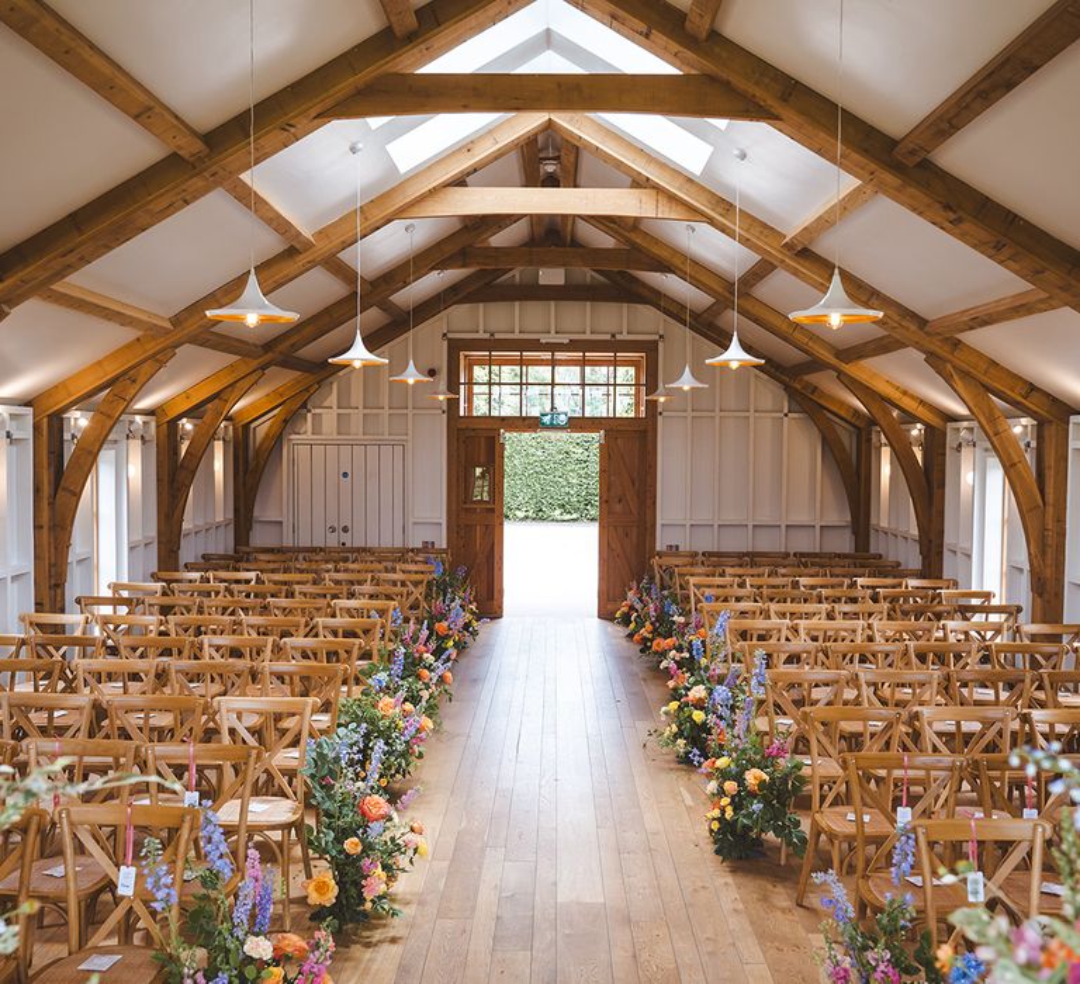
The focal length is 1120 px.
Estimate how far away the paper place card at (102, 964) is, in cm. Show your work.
Edge pixels: (77, 970), (121, 955)
Real size ≈ 14.8 cm
Apparent size = √((121 - 77)² + (970 - 955)²) = 46 px
Depth = focal length × real size / apparent size = 1120 × 14.8 / 46 = 360.3 cm
